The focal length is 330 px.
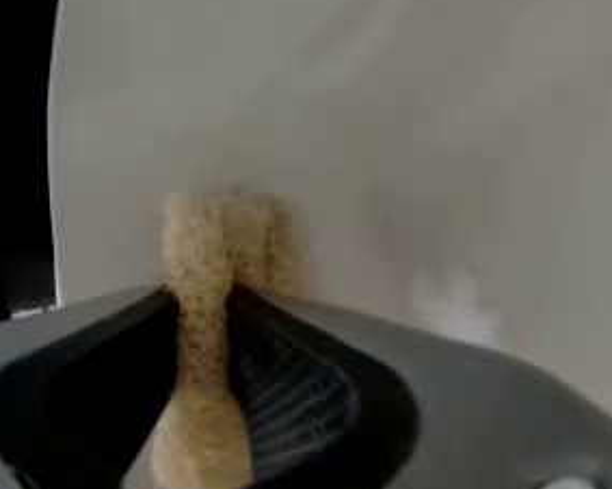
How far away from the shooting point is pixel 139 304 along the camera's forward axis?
3.79 inches

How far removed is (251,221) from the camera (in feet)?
0.388

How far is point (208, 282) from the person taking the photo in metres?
0.110

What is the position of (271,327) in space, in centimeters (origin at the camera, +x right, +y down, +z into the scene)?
(-0.9, 2.3, 9.4)

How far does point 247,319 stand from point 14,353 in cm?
6.6

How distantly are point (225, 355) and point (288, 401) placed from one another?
1.38 inches

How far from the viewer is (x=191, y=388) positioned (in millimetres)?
115

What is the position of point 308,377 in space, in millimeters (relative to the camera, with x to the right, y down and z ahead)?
(1, 31, 81)

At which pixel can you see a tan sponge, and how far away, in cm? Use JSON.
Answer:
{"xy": [221, 245], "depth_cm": 11.1}

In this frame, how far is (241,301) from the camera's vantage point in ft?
0.359

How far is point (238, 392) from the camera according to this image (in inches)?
4.62

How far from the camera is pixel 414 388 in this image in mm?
65

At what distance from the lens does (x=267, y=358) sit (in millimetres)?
97

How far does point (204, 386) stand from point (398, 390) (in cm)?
7.6

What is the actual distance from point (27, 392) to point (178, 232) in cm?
7.0
